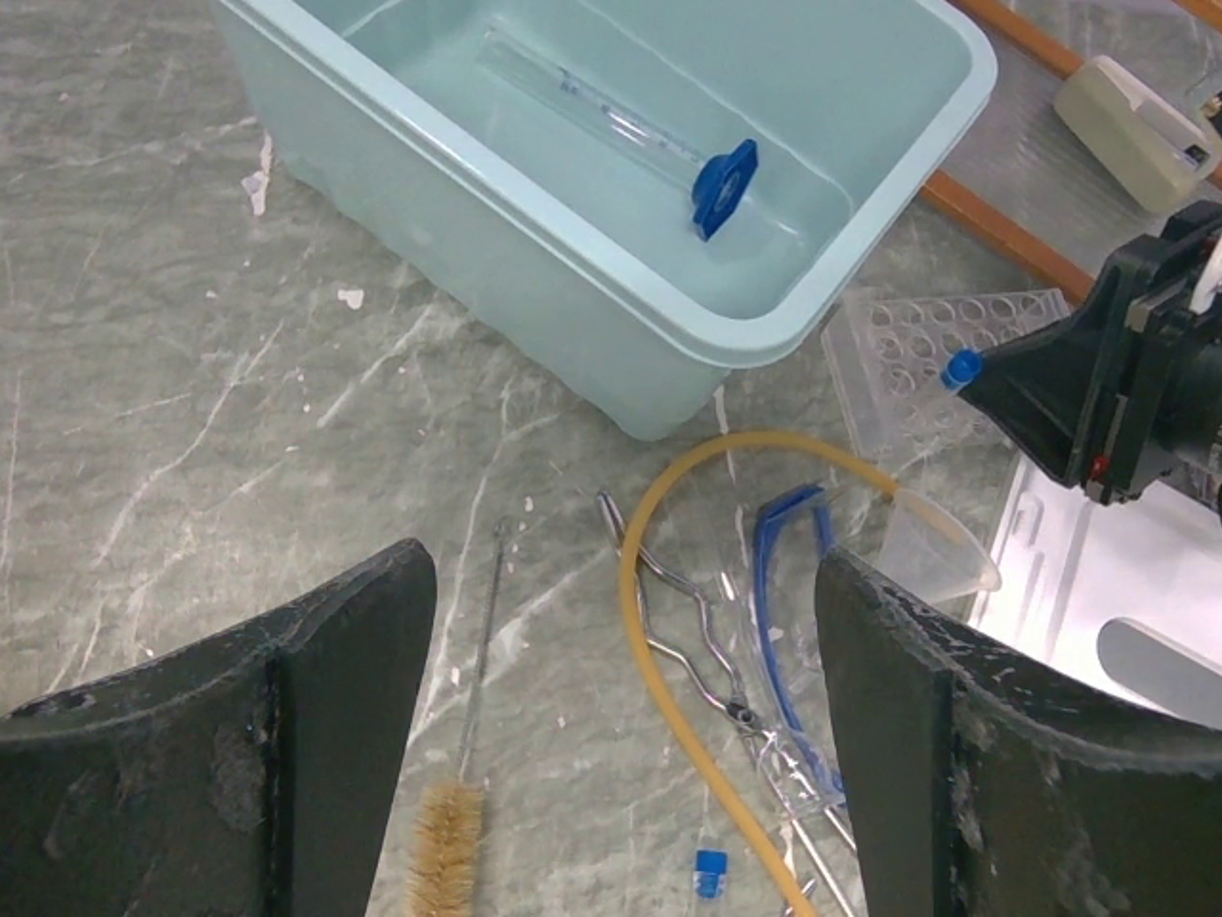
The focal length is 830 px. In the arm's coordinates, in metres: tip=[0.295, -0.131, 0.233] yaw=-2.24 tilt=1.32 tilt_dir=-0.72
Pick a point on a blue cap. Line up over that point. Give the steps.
Blue cap: at (728, 170)
Going straight down, the gripper lands at: (522, 718)
Error right in the picture: about 0.079 m
Error up in the picture: about 0.266 m
Picture right, in the arm's axes = (cos(yaw), sin(yaw)) = (cos(-2.24), sin(-2.24)) = (-0.620, -0.784)
Picture up, in the arm's axes = (-sin(yaw), cos(yaw)) = (0.784, -0.620)
Move = error right * picture right + error up * picture up = 0.079 * (-0.620, -0.784) + 0.266 * (0.784, -0.620) = (0.160, -0.227) m
Goal = tip + move = (0.295, -0.131) + (0.160, -0.227) = (0.455, -0.358) m
Length of the move = sqrt(0.160^2 + (-0.227)^2) = 0.278 m
Already lined up (within 0.02 m)? 0.278 >= 0.02, so no
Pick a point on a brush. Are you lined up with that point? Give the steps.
Brush: at (453, 801)
Going straight down, the gripper lands at: (522, 718)
Error right in the picture: about -0.025 m
Error up in the picture: about -0.033 m
Picture right, in the arm's axes = (cos(yaw), sin(yaw)) = (cos(-2.24), sin(-2.24)) = (-0.620, -0.784)
Picture up, in the arm's axes = (-sin(yaw), cos(yaw)) = (0.784, -0.620)
Move = error right * picture right + error up * picture up = -0.025 * (-0.620, -0.784) + (-0.033) * (0.784, -0.620) = (-0.010, 0.040) m
Goal = tip + move = (0.295, -0.131) + (-0.010, 0.040) = (0.285, -0.091) m
Length of the move = sqrt((-0.010)^2 + 0.040^2) = 0.041 m
Lined up (within 0.02 m)? 0.041 >= 0.02, so no
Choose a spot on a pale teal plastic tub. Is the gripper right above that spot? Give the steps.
Pale teal plastic tub: at (537, 224)
Going straight down, the gripper lands at: (522, 718)
Error right in the picture: about -0.018 m
Error up in the picture: about 0.135 m
Picture right, in the arm's axes = (cos(yaw), sin(yaw)) = (cos(-2.24), sin(-2.24)) = (-0.620, -0.784)
Picture up, in the arm's axes = (-sin(yaw), cos(yaw)) = (0.784, -0.620)
Move = error right * picture right + error up * picture up = -0.018 * (-0.620, -0.784) + 0.135 * (0.784, -0.620) = (0.117, -0.070) m
Goal = tip + move = (0.295, -0.131) + (0.117, -0.070) = (0.412, -0.201) m
Length of the move = sqrt(0.117^2 + (-0.070)^2) = 0.136 m
Lined up (within 0.02 m)? 0.136 >= 0.02, so no
